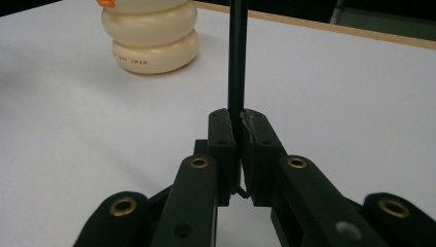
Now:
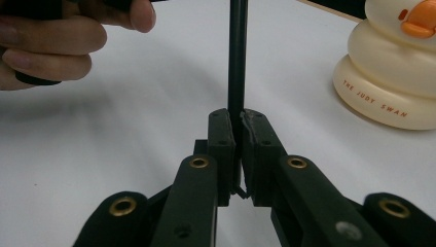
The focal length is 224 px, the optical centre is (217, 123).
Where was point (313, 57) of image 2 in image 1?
hidden
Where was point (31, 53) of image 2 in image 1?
out of view
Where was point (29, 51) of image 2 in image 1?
out of view
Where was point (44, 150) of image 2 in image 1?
out of view
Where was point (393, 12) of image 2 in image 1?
out of view
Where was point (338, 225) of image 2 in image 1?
on the gripper
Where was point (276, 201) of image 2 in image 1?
on the gripper
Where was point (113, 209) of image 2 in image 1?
on the gripper
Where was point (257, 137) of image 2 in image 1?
on the gripper
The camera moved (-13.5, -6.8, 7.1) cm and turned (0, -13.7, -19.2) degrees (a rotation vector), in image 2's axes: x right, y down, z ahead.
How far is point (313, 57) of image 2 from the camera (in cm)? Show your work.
In image 1: hidden, so can't triangulate
Depth by eye ≈ 27.6 cm
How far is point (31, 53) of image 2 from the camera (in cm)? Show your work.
In image 1: out of view, so can't triangulate
Depth by eye ≈ 13.0 cm
